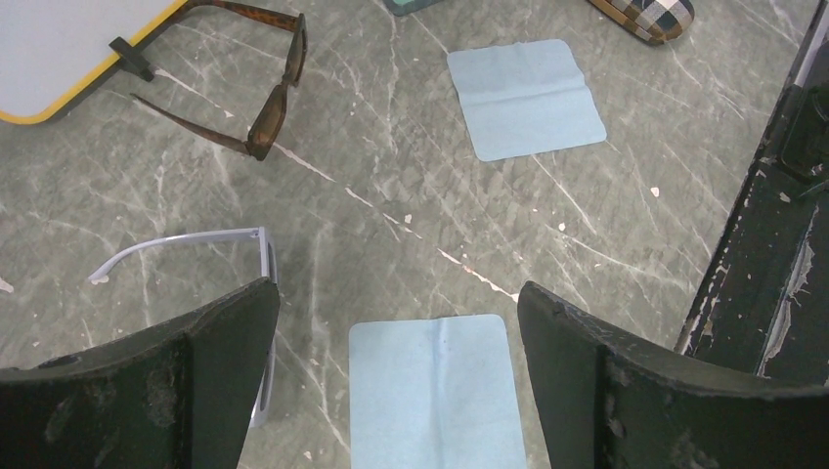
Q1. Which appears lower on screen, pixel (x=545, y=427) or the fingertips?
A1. pixel (x=545, y=427)

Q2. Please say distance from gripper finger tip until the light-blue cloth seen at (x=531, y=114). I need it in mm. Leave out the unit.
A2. 335

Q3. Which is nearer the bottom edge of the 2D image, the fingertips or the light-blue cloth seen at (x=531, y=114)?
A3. the fingertips

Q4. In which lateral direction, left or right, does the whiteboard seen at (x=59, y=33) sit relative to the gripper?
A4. left

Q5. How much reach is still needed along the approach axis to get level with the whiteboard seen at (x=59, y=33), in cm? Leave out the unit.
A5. 27.4

